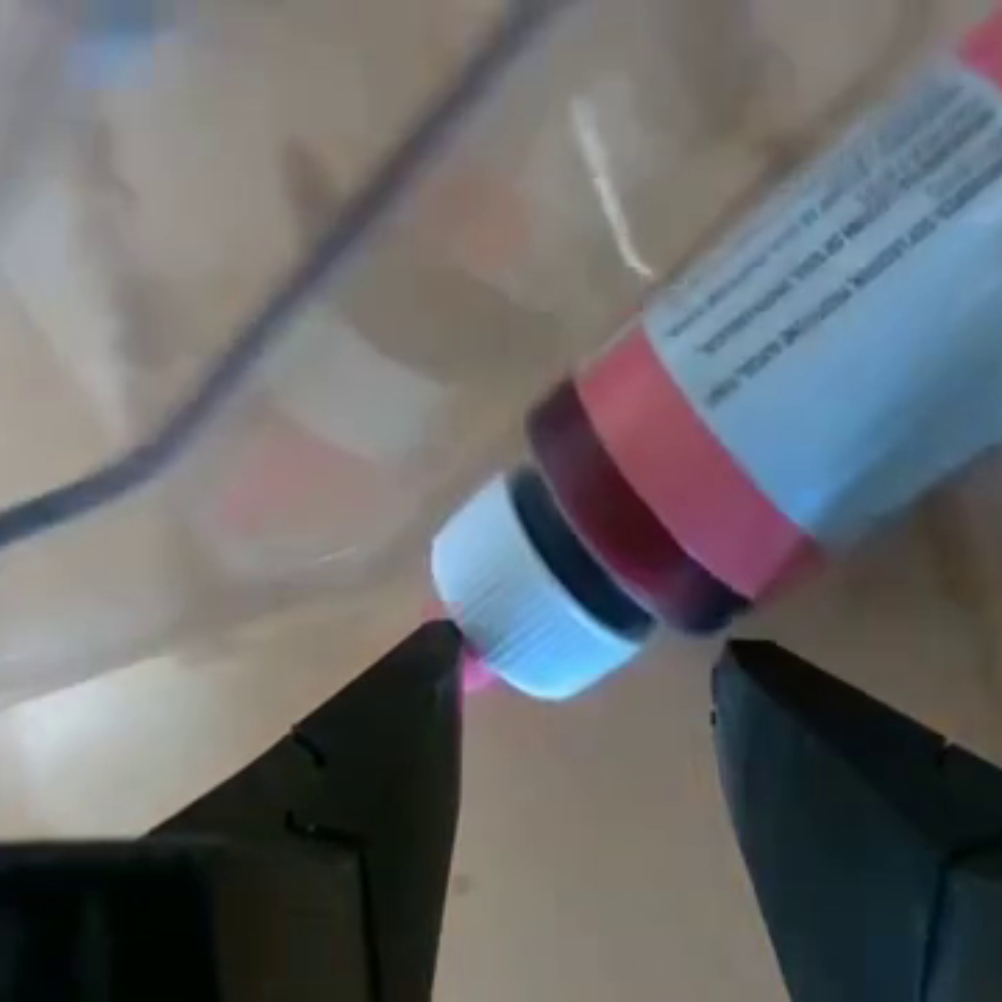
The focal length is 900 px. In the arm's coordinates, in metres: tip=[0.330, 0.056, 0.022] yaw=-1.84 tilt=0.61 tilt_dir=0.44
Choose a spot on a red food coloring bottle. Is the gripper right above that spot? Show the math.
Red food coloring bottle: pixel (841, 363)
Spot straight below the gripper: (600, 666)
Gap right in the picture: about 0.031 m
Gap up in the picture: about 0.031 m
Picture right, in the arm's axes = (cos(yaw), sin(yaw)) = (cos(-1.84), sin(-1.84)) = (-0.266, -0.964)
Picture up, in the arm's axes = (-sin(yaw), cos(yaw)) = (0.964, -0.266)
Move = gap right * picture right + gap up * picture up = 0.031 * (-0.266, -0.964) + 0.031 * (0.964, -0.266) = (0.022, -0.038) m
Goal = tip + move = (0.330, 0.056) + (0.022, -0.038) = (0.352, 0.018) m
Length of the move = sqrt(0.022^2 + (-0.038)^2) = 0.044 m
Lined up (within 0.02 m)? 0.044 >= 0.02, so no
